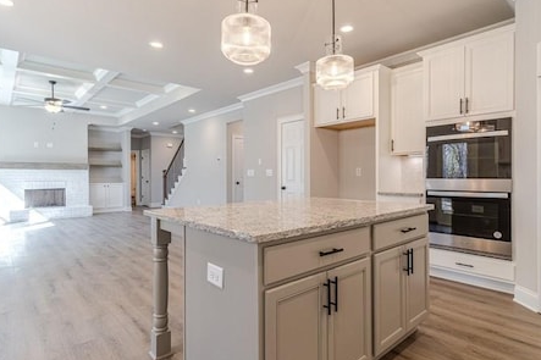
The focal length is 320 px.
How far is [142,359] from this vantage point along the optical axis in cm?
206

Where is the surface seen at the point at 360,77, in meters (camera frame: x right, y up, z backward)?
(1.19, 1.35, -4.11)

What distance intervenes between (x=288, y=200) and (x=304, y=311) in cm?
126

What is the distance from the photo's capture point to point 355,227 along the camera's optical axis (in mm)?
1656

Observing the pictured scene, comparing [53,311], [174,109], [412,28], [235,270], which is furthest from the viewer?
[174,109]

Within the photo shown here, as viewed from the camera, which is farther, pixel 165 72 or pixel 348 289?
pixel 165 72

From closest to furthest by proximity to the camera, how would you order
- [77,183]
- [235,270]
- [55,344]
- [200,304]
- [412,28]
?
[235,270] → [200,304] → [55,344] → [412,28] → [77,183]

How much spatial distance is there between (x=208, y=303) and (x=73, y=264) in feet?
12.0

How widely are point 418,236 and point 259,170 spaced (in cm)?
416

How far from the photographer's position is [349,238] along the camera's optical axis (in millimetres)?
1617

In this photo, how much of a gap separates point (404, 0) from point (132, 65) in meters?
3.72

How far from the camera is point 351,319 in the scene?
5.35 ft

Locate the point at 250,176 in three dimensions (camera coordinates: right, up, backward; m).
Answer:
(-0.38, 0.08, -6.30)

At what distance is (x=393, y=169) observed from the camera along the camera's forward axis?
4136mm

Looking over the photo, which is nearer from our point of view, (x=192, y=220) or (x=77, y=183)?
(x=192, y=220)

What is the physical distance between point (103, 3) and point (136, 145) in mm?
10218

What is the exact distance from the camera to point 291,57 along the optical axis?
430 centimetres

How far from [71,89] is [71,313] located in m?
6.01

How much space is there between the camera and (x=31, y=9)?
305 cm

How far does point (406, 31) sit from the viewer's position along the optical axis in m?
3.49

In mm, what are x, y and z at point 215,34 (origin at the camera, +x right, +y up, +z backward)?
(-625, 1670, -3637)

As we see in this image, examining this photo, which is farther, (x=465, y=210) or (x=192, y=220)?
(x=465, y=210)

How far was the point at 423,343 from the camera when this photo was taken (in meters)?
2.17
